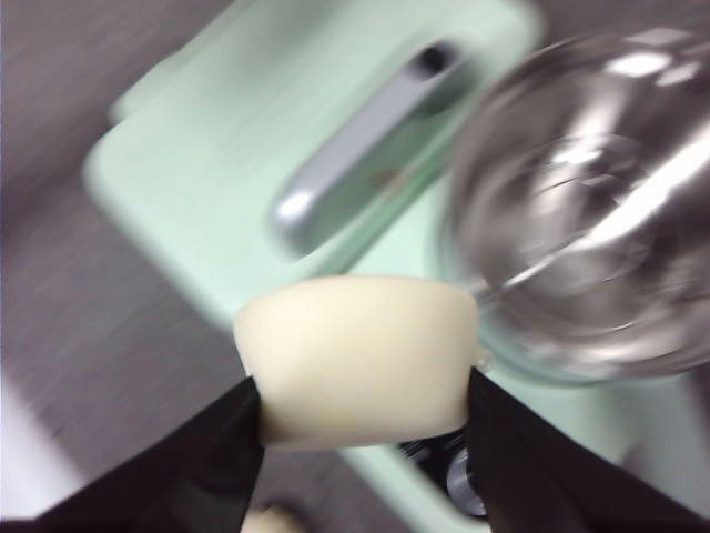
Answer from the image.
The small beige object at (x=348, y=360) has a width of 4 centimetres.
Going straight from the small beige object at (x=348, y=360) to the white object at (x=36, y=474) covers 34 centimetres.
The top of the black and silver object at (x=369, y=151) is 13 centimetres above the table.
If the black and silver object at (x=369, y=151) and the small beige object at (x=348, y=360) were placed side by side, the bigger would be the black and silver object.
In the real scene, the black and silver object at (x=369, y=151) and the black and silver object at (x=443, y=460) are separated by 17 centimetres, point to point.
